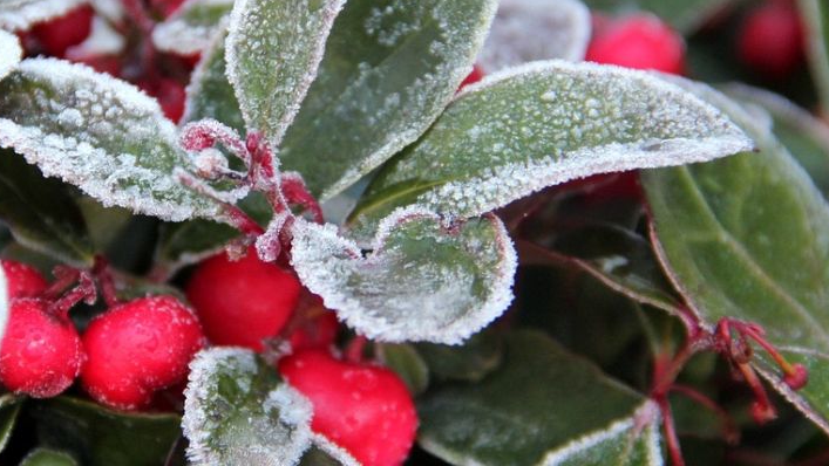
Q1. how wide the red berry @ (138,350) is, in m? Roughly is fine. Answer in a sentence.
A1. The red berry @ (138,350) measures 0.01 m across.

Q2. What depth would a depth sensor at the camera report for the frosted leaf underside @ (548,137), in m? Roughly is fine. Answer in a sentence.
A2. In this image, the depth of the frosted leaf underside @ (548,137) is roughly 0.12 m.

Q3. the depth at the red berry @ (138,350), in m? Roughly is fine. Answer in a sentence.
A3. The range from the camera to the red berry @ (138,350) is 0.13 m.

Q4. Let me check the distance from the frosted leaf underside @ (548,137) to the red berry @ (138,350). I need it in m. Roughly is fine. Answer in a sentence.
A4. A straight line from the frosted leaf underside @ (548,137) to the red berry @ (138,350) would be 0.03 m long.

